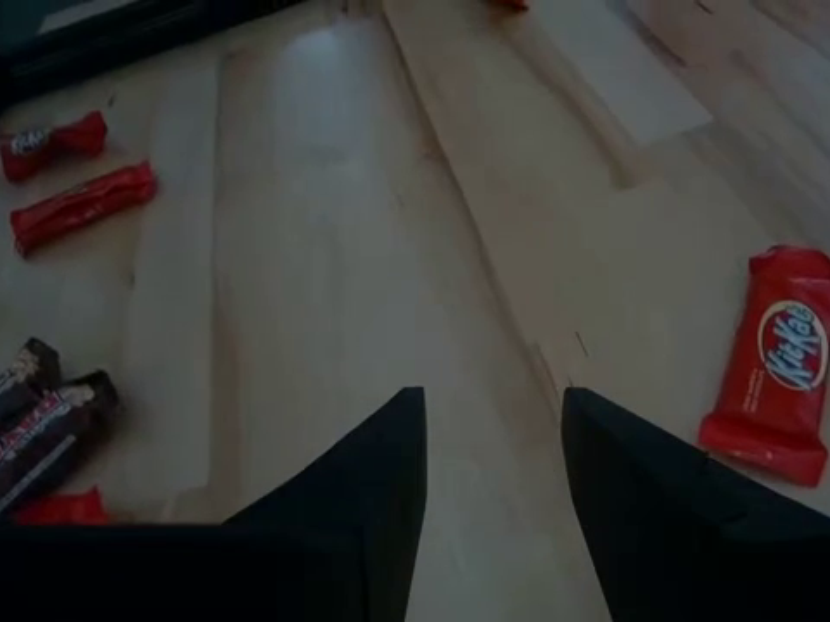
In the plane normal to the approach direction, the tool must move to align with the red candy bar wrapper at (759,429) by 9.1 cm to the right and 4.3 cm down.
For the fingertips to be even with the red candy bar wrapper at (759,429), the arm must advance 6.2 cm.
